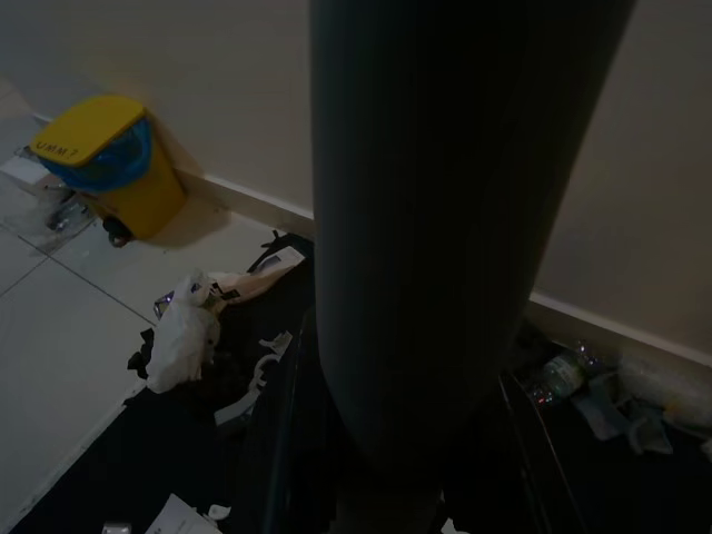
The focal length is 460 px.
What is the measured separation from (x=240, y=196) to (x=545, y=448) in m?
0.796

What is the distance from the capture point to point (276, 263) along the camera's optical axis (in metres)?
0.724

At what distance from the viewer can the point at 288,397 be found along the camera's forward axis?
0.065m

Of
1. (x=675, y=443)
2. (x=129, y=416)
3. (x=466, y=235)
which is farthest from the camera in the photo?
(x=129, y=416)

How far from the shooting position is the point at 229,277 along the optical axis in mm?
698

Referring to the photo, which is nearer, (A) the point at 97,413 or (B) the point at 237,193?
(A) the point at 97,413

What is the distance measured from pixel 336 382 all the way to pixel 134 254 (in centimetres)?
89.5

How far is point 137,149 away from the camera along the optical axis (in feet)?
2.535

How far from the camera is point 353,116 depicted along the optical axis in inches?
1.80

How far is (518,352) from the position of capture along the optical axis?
1.844 feet

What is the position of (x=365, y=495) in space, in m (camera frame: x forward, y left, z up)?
(0.072, -0.001, -0.037)

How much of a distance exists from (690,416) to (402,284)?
0.580 meters

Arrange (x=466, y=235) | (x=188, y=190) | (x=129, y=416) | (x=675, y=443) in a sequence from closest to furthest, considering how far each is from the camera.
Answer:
(x=466, y=235), (x=675, y=443), (x=129, y=416), (x=188, y=190)

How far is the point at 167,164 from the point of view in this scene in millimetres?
845

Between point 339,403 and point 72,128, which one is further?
point 72,128

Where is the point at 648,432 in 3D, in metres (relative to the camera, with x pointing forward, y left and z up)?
(0.485, -0.320, -0.182)

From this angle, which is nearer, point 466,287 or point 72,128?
point 466,287

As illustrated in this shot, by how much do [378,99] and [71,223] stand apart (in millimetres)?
1063

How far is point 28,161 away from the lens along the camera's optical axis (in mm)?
984

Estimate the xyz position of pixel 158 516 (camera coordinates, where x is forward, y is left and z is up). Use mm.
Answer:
(534, 243, -303)

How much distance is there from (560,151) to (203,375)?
638mm

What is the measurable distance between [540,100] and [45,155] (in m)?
0.938

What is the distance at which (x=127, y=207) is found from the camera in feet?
2.684
